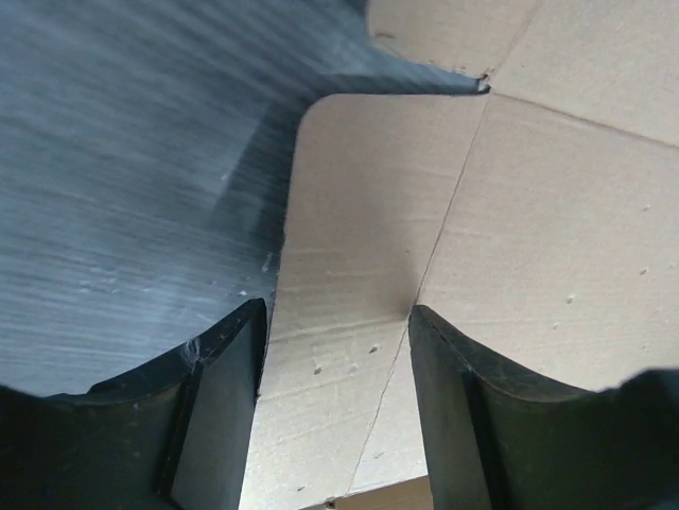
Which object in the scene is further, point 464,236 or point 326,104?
point 464,236

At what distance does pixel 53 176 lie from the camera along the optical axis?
0.336 ft

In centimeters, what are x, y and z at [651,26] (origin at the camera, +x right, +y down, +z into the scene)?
(8.9, -6.6, 11.8)

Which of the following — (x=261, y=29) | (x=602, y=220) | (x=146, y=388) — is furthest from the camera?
(x=602, y=220)

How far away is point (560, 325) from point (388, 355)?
0.305 feet

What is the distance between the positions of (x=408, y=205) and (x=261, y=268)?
0.188ft

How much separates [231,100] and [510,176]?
91 millimetres

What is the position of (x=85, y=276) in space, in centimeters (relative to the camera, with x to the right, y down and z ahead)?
(-7.9, 0.6, 12.8)

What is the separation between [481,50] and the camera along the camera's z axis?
0.108m

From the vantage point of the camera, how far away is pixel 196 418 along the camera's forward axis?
77 millimetres

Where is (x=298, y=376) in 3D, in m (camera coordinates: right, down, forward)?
(-0.015, 0.044, 0.153)

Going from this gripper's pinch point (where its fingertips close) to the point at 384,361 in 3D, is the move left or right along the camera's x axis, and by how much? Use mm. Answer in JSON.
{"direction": "right", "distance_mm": 20}

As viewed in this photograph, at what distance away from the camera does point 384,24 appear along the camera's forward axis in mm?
99

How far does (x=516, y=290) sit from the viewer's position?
171mm

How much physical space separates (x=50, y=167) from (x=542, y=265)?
169 millimetres

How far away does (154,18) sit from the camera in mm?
84

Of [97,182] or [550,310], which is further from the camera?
[550,310]

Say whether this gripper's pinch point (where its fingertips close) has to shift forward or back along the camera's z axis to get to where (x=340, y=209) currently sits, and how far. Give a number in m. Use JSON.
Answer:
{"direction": "back", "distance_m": 0.025}

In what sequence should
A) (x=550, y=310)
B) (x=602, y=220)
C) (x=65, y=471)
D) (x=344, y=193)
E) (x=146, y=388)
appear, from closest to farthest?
1. (x=65, y=471)
2. (x=146, y=388)
3. (x=344, y=193)
4. (x=602, y=220)
5. (x=550, y=310)

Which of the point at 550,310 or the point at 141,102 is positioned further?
the point at 550,310

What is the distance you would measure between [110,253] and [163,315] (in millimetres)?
36

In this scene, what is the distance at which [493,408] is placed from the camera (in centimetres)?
6.5

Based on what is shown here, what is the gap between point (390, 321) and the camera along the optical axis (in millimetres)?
155

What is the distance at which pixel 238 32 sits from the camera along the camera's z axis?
91 millimetres

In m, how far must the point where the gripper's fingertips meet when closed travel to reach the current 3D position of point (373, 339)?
0.022

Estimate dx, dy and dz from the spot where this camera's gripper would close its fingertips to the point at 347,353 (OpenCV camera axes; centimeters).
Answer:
(0.5, 1.9, 0.6)

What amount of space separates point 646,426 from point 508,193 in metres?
0.114
